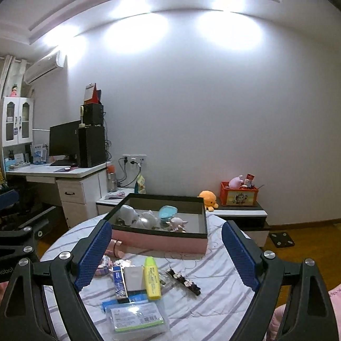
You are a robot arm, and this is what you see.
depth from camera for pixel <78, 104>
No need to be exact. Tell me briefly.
The distance between the lens and pixel <78, 104> is 1.5 m.

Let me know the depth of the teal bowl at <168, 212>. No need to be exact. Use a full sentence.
The distance from the camera to the teal bowl at <168, 212> is 0.5 m.

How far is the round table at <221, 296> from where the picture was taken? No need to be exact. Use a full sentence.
The distance between the lens and the round table at <221, 296> is 0.2 m.

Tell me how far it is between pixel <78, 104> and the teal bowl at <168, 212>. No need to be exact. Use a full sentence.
Pixel <78, 104> and the teal bowl at <168, 212> sit about 1.7 m from each other.

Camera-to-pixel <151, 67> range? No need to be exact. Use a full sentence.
As far as I can tell, pixel <151, 67> is 1.4 m from the camera.

